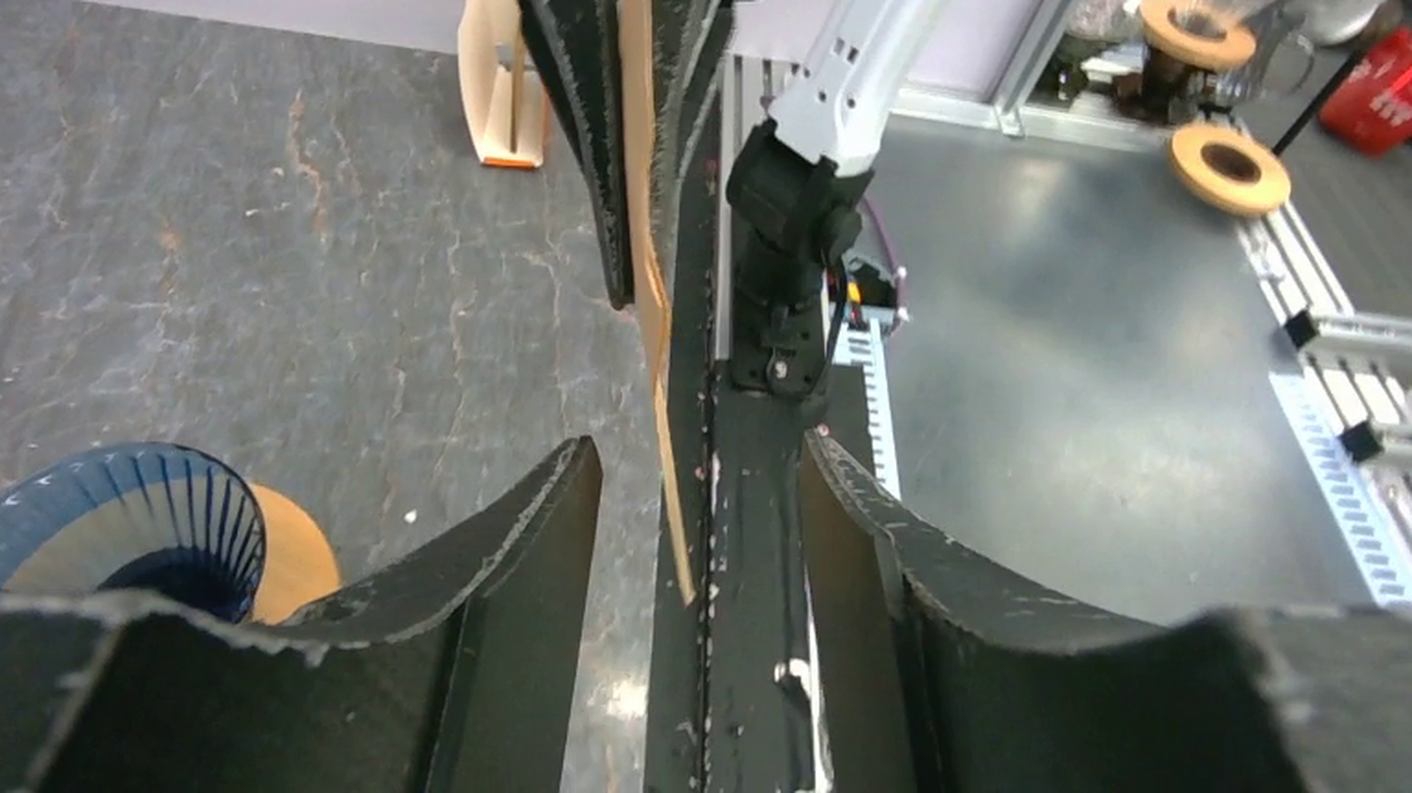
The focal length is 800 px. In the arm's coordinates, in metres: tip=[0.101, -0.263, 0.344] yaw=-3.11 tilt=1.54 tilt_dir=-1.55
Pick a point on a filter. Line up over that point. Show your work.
Filter: at (133, 517)
Spot straight below the gripper: (628, 777)
Gap right in the image ≈ -0.192 m
Gap up in the image ≈ 0.055 m
Image right, in the arm's axes = (cos(yaw), sin(yaw)) = (cos(-3.11), sin(-3.11)) = (-1.000, -0.032)
Image up, in the arm's axes = (-sin(yaw), cos(yaw)) = (0.032, -1.000)
Move = gap right · image right + gap up · image up = -0.192 · (-1.000, -0.032) + 0.055 · (0.032, -1.000) = (0.194, -0.049) m
Target = tip + move = (0.101, -0.263) + (0.194, -0.049) = (0.295, -0.312) m
Distance to move = √(0.194² + (-0.049)²) = 0.200 m
Already lined up (within 0.02 m)? 0.200 ≥ 0.02, so no
